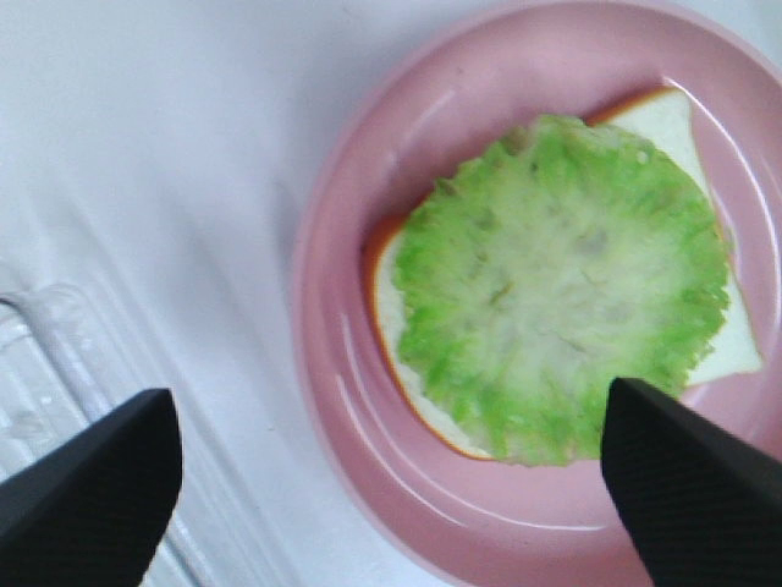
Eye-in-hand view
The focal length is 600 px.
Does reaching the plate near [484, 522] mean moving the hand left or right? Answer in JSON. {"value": "right"}
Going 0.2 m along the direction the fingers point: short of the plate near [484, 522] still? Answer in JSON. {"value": false}
